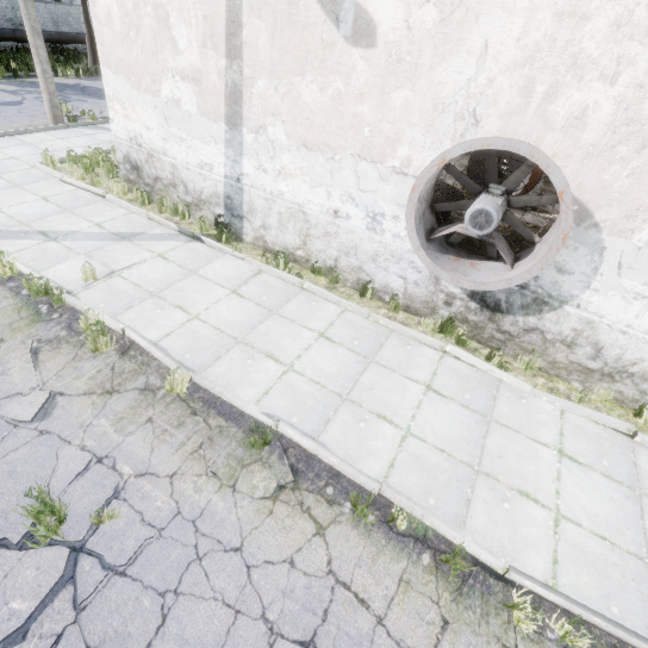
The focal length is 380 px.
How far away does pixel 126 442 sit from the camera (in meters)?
4.73

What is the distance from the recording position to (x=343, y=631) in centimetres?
366

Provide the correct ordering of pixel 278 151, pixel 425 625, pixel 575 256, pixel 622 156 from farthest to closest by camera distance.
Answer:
pixel 278 151, pixel 575 256, pixel 622 156, pixel 425 625

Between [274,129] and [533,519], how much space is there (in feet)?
24.1

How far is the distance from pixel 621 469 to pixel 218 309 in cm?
669

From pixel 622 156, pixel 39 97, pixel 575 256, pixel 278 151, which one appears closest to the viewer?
pixel 622 156

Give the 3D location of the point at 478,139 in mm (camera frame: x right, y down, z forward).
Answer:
(2026, -2431, 4955)

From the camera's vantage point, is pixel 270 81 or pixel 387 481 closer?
pixel 387 481

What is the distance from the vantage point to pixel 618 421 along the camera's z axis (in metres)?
6.00

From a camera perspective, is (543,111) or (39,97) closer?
(543,111)

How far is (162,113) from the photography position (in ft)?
26.8

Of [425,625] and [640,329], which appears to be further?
[640,329]

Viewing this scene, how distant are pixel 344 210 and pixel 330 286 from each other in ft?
5.34

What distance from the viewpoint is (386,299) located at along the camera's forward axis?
7.78 metres

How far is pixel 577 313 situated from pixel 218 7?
7.95m

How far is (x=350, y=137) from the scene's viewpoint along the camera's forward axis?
21.1 feet

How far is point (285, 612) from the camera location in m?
3.70

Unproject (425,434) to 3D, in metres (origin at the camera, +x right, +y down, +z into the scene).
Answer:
(1.44, 1.55, 5.50)

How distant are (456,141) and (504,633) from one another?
239 inches

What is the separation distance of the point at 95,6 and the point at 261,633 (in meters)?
11.1

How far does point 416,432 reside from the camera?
18.0ft

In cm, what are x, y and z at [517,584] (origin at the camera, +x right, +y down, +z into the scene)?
(199, 267, 407)

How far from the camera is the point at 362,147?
253 inches
